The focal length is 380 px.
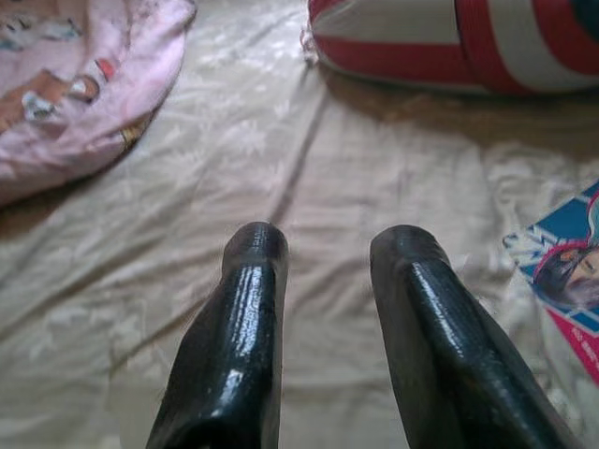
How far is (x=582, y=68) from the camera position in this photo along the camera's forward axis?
586 millimetres

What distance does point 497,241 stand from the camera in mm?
455

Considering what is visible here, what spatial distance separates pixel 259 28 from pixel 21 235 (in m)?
0.698

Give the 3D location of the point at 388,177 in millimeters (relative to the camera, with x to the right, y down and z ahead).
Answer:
(128, -67, 536)

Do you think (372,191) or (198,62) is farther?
(198,62)

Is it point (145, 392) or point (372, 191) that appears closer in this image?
point (145, 392)

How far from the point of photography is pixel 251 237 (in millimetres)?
92

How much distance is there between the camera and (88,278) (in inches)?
16.27

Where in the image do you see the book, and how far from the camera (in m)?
(565, 272), 0.425 m

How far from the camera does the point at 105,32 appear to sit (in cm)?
77.2

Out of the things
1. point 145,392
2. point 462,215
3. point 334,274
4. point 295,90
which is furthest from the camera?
point 295,90

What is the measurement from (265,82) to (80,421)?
23.81 inches

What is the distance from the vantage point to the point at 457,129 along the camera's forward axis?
0.620 metres

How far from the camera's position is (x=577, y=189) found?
0.528m

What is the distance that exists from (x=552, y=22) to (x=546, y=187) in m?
0.247

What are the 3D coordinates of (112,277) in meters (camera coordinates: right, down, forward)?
(-0.204, 0.058, 0.415)

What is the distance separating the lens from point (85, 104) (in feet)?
1.942

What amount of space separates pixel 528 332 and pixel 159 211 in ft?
1.443
